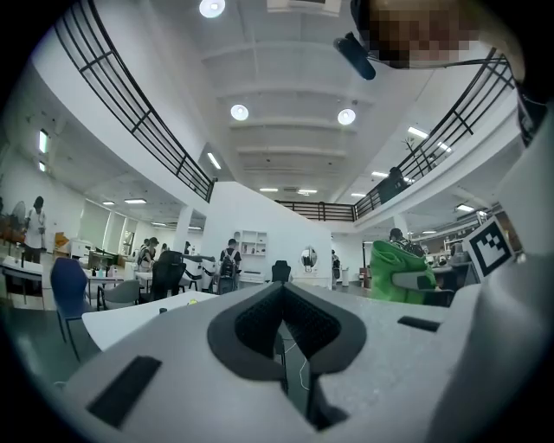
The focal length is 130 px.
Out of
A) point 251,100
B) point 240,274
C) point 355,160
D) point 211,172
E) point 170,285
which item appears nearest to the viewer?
point 170,285

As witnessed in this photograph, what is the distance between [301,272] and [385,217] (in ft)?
9.948

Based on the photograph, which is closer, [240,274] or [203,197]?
[240,274]

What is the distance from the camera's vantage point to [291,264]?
3301mm

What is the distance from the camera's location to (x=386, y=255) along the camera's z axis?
0.580ft

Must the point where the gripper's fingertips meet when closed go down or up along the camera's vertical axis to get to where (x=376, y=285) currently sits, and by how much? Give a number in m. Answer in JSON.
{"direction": "down", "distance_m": 0.067}

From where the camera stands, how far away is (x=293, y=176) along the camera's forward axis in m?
7.082

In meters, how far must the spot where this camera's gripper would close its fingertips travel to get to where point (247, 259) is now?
3.453

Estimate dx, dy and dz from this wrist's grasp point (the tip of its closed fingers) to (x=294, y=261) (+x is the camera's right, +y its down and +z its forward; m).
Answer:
(0.409, 1.086, 3.212)

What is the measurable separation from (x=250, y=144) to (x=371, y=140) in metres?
4.915

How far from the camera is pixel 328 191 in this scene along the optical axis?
808.3 cm

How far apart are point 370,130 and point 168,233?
32.578 feet

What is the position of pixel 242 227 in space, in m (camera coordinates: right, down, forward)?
(-1.010, 0.261, 3.558)

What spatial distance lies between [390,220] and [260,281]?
4.330 metres

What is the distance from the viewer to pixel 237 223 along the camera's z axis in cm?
359.9

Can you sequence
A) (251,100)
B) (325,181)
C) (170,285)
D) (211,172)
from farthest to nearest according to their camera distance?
(325,181), (211,172), (251,100), (170,285)

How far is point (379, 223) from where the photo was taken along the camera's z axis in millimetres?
3805

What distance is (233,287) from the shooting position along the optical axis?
2424 millimetres

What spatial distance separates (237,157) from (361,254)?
7684mm

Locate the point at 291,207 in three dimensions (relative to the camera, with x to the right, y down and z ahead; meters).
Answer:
(0.534, -0.497, 5.582)

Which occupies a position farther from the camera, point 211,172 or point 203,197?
point 211,172

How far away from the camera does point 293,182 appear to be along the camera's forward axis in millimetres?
7589

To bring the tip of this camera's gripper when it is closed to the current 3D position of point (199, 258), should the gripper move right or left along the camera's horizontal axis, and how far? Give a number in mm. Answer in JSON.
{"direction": "left", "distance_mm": 1709}

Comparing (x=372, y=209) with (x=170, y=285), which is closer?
(x=170, y=285)

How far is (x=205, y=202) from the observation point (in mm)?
3708

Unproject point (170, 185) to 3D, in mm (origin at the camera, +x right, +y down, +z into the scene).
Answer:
(-2343, -714, 2281)

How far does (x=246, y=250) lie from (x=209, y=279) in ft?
3.849
